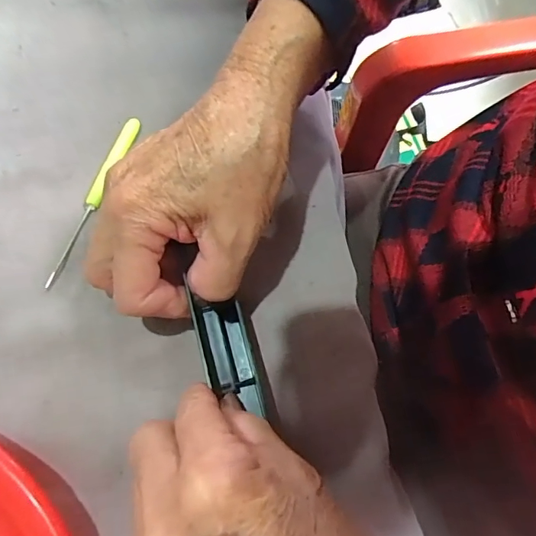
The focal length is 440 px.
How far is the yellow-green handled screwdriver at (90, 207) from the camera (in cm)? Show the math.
Opposite edges: (137, 119), (44, 287)
Actual span parallel to the image plane ~ 11.5 cm
Span in pixels = sqrt((137 - 44)**2 + (287 - 119)**2) = 192 px
Distance from the camera = focal length * actual span / span in pixels = 440 * 11.5 / 192 = 26.4 cm
